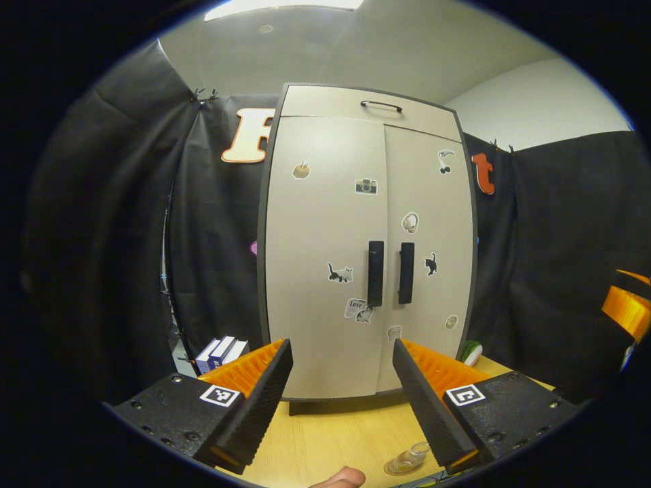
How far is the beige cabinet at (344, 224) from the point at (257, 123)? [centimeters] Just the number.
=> 68.2
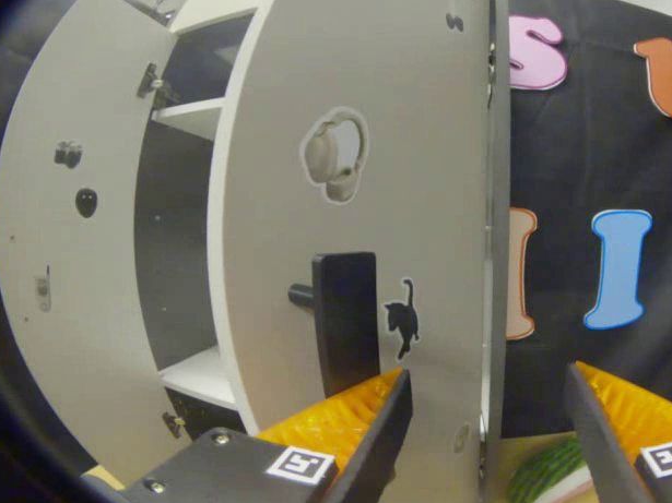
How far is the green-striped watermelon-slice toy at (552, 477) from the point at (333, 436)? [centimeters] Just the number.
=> 61.9
